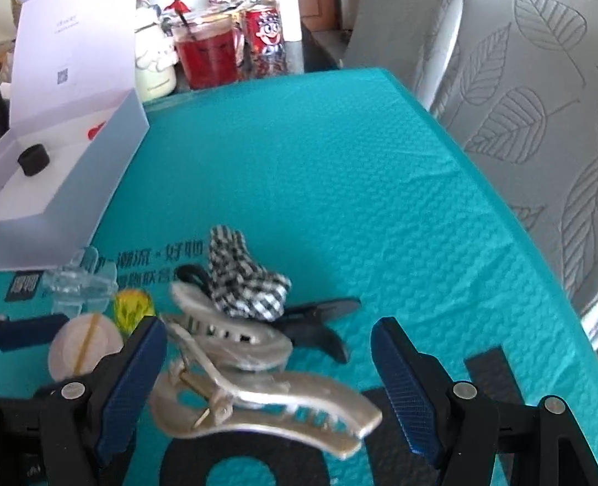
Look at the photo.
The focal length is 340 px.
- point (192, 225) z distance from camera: 24.3 centimeters
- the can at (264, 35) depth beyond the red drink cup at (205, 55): 13.4 centimeters
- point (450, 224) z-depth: 21.7 centimeters
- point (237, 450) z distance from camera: 13.8 centimeters
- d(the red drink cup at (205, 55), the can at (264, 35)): 19.2 centimeters
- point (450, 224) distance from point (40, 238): 29.5 centimeters
